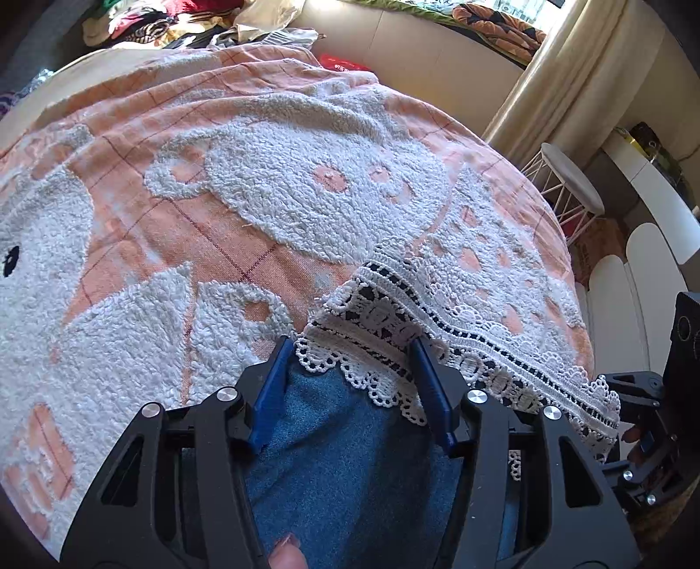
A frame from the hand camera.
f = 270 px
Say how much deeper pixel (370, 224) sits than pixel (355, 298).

Compared with pixel (355, 298), pixel (370, 224) is farther from the lens by 5.9 centimeters.

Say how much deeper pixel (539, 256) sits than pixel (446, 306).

Compared with pixel (446, 306), pixel (539, 256) is farther from the lens by 5.2 centimeters.

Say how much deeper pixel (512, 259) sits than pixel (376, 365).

Compared with pixel (376, 365), pixel (512, 259) is farther from the lens by 8.2 centimeters.

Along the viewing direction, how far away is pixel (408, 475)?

The range from the camera to pixel (408, 475) is 8.1 centimeters.

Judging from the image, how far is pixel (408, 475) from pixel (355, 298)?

The segment joining pixel (408, 475) and pixel (355, 298) has a length of 7.2 centimeters.

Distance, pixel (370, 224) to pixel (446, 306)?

Measured in 3D, the distance from pixel (370, 224) to pixel (446, 306) is 6.5 centimeters.

